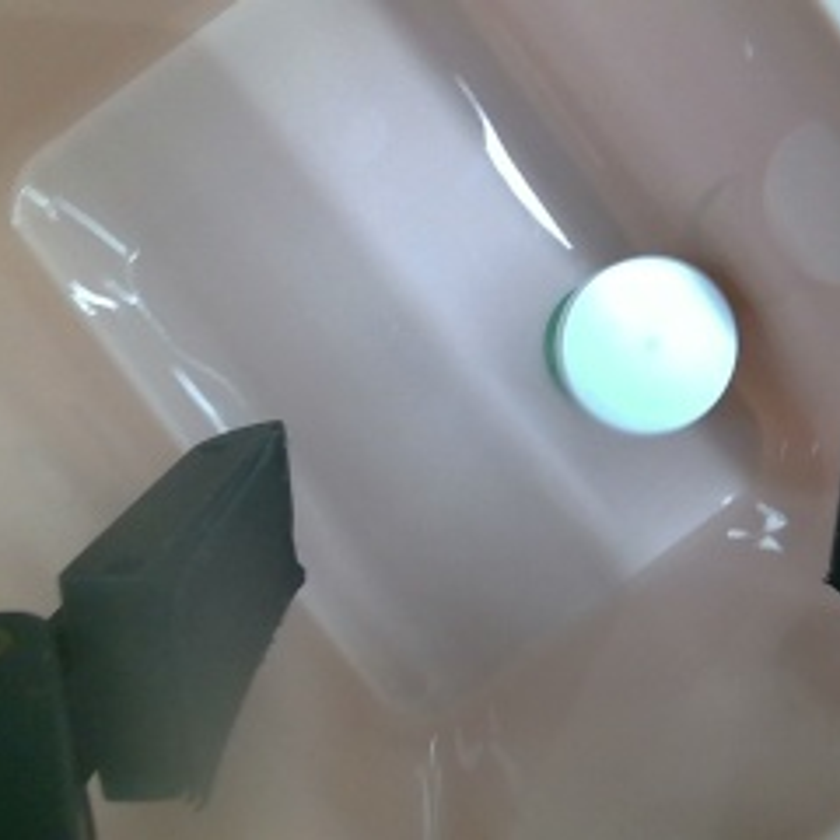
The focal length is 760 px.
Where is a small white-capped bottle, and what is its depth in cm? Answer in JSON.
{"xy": [645, 344], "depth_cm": 17.1}
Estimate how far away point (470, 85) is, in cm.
22.2
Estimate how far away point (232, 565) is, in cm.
7.9
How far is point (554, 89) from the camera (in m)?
0.22
